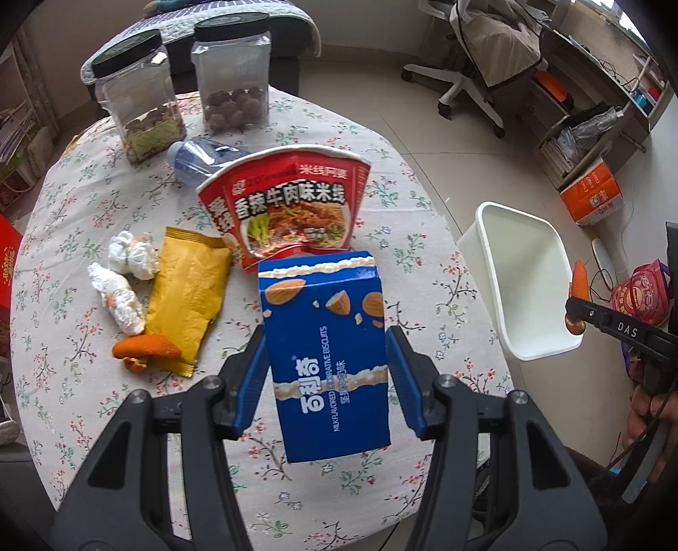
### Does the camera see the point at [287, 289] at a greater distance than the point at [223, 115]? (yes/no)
no

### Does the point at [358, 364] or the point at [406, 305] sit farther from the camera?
the point at [406, 305]

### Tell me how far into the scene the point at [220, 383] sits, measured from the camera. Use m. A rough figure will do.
0.08 meters

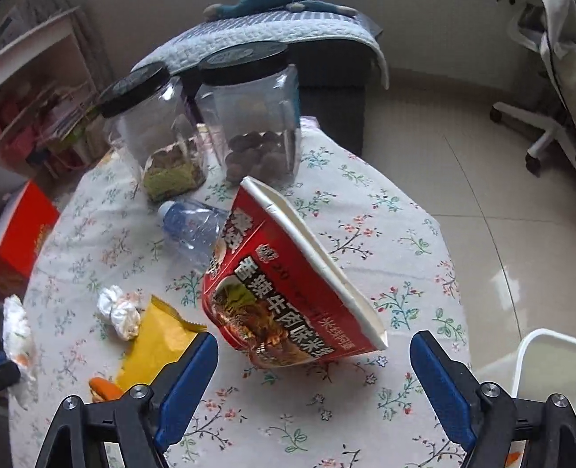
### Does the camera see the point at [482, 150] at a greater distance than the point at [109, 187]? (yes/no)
yes

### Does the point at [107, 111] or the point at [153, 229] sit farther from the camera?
the point at [153, 229]

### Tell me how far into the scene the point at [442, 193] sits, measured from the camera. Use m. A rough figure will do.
0.64 meters

